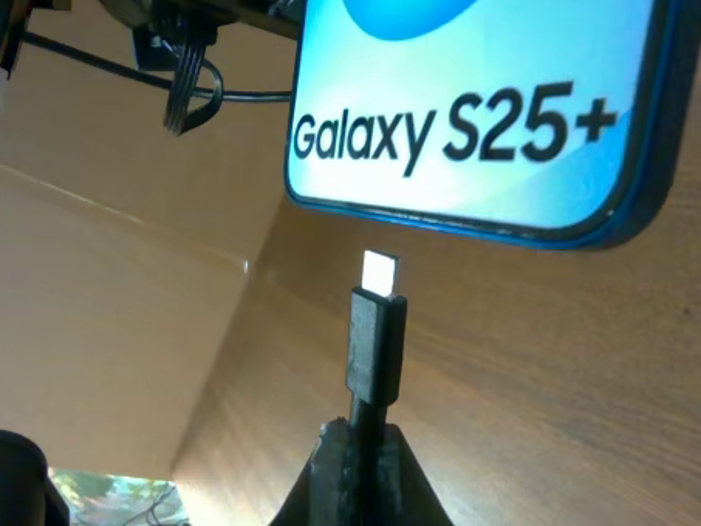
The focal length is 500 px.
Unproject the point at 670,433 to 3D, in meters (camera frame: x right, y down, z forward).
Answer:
(0.196, 0.104, 0.296)

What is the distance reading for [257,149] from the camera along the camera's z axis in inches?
33.57

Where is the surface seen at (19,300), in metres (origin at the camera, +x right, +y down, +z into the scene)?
(-0.487, 0.056, 0.755)

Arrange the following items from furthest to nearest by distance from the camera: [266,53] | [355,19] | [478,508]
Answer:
[266,53], [478,508], [355,19]

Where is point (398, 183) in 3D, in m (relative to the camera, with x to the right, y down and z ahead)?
(0.007, -0.012, 0.077)

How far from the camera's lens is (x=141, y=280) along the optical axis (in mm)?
817

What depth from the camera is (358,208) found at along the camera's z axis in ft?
0.279

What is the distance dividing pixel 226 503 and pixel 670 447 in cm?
57.5

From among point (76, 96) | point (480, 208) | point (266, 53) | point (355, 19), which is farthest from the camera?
point (266, 53)

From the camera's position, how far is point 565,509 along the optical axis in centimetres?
32.9

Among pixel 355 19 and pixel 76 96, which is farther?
pixel 76 96

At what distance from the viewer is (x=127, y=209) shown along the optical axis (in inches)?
31.08

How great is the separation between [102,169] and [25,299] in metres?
0.223

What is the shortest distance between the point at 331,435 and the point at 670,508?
29.6cm

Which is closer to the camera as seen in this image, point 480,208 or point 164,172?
point 480,208

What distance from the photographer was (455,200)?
0.223 ft

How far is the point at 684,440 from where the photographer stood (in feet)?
0.947

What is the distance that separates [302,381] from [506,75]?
2.005 ft

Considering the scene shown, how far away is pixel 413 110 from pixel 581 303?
0.346 metres

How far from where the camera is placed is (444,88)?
0.070 metres

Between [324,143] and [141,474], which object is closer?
[324,143]

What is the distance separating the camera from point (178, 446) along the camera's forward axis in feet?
2.887

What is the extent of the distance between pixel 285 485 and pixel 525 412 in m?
0.335
